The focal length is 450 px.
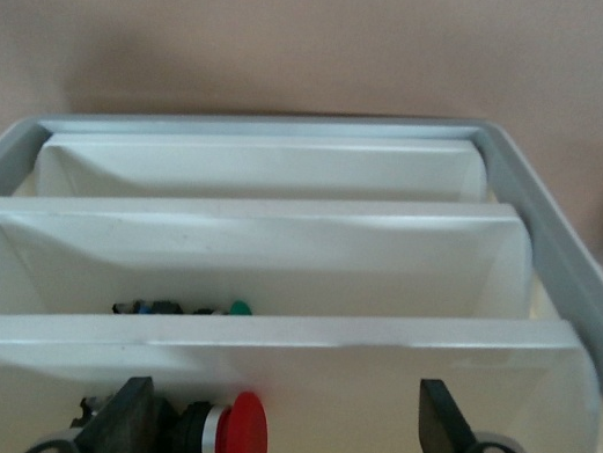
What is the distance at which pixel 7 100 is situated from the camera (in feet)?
0.917

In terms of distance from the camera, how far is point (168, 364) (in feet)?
0.556

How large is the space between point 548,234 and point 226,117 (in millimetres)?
183

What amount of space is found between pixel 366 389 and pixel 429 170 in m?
0.140

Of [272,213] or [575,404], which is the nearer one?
[575,404]

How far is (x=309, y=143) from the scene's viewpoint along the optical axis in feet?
0.850

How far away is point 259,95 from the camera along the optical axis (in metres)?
0.268

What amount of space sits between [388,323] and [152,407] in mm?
86

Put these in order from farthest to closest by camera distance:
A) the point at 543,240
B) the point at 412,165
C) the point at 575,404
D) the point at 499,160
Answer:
the point at 412,165 → the point at 499,160 → the point at 543,240 → the point at 575,404

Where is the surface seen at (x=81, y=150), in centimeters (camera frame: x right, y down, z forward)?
(-12.7, -4.4, 26.3)

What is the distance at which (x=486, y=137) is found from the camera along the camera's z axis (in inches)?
10.06

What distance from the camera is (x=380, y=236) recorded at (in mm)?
214

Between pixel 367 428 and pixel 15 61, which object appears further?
pixel 15 61

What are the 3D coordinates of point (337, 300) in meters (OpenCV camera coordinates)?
(0.020, 0.041, 0.248)

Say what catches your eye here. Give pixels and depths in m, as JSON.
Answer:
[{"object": "red-capped push button", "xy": [237, 444], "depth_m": 0.170}, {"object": "pulled-out drawer", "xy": [291, 341], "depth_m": 0.158}]

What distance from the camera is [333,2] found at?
23.3cm

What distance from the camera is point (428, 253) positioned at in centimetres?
22.2

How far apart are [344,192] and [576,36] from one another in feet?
0.498
